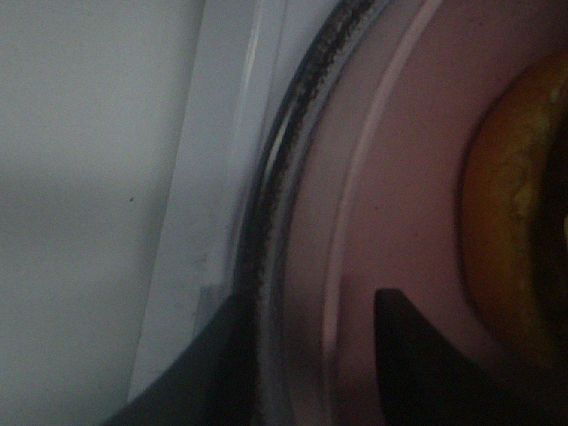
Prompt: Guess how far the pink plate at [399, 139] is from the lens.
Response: 155 millimetres.

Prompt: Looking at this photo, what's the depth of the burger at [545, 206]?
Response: 147 millimetres.

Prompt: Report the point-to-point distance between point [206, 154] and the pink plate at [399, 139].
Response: 46 millimetres.

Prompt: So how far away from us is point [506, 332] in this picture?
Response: 163 millimetres.

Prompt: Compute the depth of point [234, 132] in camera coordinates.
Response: 134 millimetres.

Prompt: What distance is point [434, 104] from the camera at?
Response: 159 millimetres.

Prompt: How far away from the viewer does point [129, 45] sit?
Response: 163 millimetres.

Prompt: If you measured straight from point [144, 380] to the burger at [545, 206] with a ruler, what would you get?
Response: 94 millimetres.

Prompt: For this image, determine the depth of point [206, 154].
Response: 140 millimetres.

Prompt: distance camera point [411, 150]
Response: 158 millimetres.

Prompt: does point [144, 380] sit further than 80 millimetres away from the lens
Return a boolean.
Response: True

